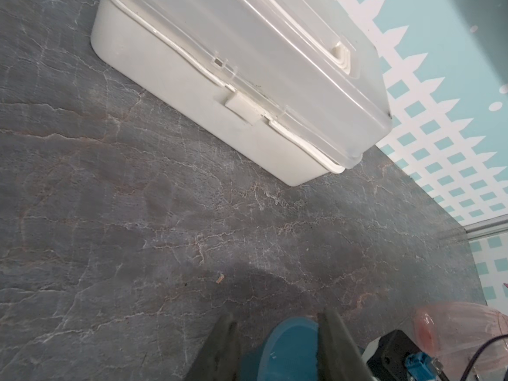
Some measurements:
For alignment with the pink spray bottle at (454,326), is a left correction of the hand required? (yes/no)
No
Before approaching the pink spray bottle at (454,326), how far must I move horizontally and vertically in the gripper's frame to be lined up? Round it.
Right 25 centimeters, then down 27 centimeters
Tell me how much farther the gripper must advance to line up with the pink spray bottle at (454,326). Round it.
About 20 centimeters
